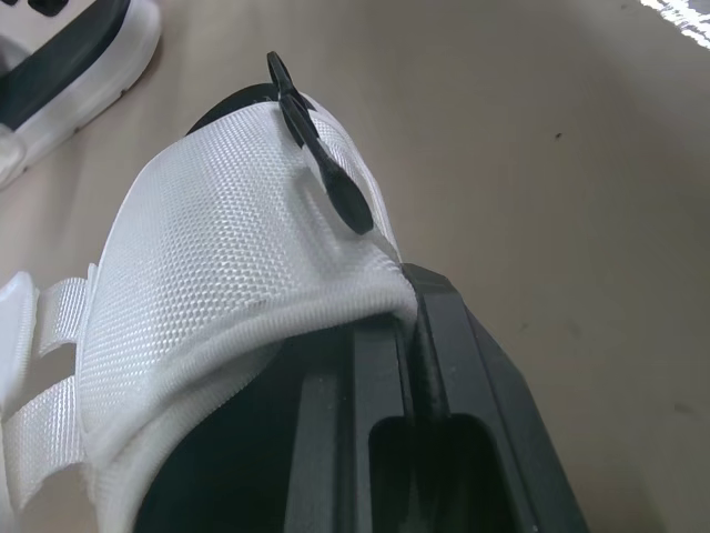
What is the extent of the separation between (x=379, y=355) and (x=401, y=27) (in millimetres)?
185

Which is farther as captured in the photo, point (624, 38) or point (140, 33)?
point (140, 33)

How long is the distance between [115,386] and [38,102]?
28.8cm

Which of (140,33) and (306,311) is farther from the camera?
(140,33)

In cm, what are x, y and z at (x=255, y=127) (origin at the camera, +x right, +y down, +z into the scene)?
(-2.4, -3.3, 10.5)

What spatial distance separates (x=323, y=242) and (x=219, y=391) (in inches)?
1.15

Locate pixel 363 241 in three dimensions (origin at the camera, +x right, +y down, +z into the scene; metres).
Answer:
(0.001, -0.004, 0.075)

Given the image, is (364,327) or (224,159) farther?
(224,159)

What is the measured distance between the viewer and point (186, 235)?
0.09 meters

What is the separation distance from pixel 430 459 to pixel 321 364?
0.068ft

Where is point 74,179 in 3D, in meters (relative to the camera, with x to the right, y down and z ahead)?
(-0.186, -0.057, 0.285)

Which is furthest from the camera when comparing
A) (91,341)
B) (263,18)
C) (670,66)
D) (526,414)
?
(263,18)

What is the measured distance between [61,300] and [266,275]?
0.12 meters

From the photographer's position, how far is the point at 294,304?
6.6cm

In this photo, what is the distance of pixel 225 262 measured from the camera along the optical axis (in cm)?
7.4

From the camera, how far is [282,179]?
0.289ft

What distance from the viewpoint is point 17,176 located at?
1.015 feet

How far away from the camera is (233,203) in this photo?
8.6cm

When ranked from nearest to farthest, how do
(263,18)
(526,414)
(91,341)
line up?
1. (526,414)
2. (91,341)
3. (263,18)

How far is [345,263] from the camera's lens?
0.07m

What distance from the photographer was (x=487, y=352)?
6.5 centimetres

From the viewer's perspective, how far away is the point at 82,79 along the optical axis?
0.27m

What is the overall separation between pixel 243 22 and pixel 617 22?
0.22 m
